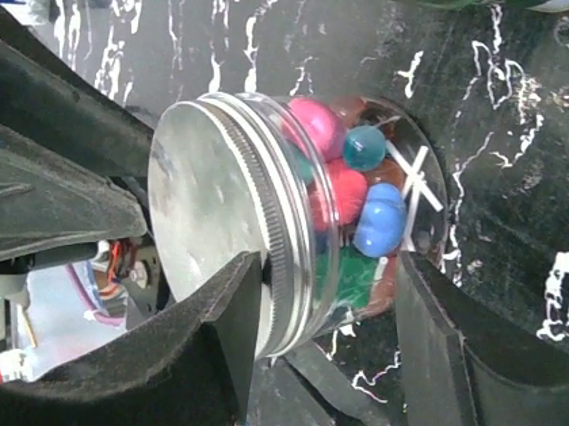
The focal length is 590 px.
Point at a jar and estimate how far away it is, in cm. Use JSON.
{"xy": [300, 180], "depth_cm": 16.0}
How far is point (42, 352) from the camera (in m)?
0.712
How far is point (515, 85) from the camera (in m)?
0.169
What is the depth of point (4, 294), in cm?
39.1
